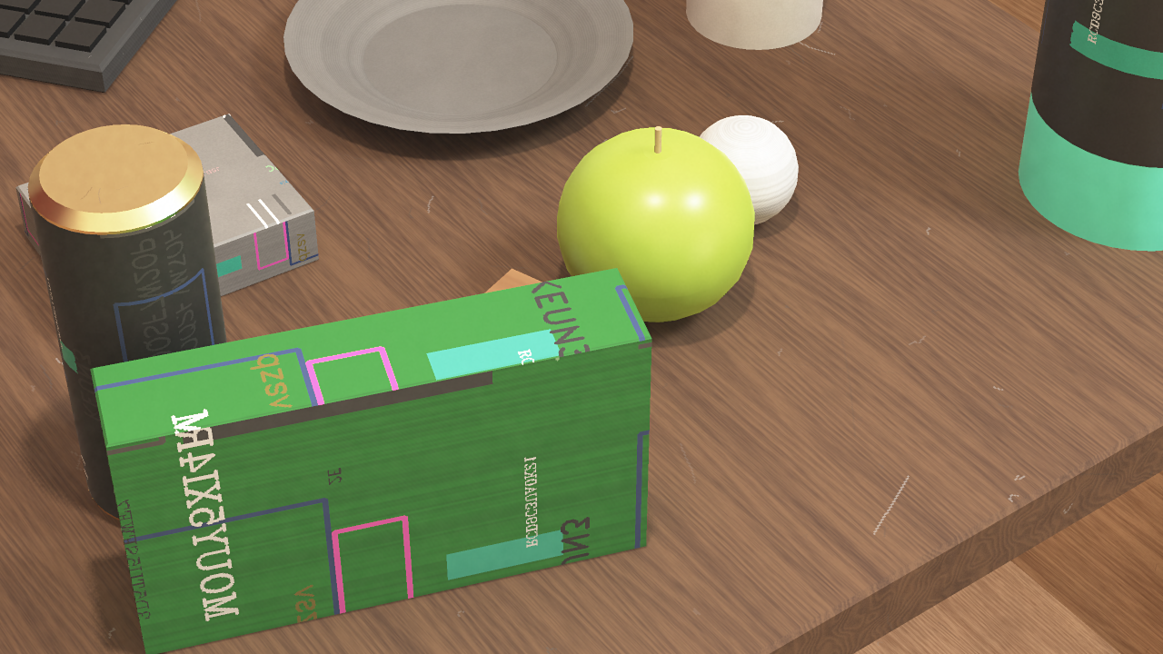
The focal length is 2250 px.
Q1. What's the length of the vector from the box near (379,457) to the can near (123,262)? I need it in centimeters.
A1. 9.7 centimetres.

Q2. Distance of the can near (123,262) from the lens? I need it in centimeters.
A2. 67.6 centimetres.

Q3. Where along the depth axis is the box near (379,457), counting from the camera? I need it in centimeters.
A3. 68.7 centimetres.

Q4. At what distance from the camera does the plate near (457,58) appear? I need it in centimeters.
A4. 96.0 centimetres.

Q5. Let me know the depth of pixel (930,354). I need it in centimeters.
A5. 82.2 centimetres.

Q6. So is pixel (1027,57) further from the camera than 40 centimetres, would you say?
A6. Yes.

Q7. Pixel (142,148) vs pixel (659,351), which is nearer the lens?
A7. Pixel (142,148).

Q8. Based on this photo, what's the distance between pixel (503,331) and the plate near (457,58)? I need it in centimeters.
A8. 29.5 centimetres.

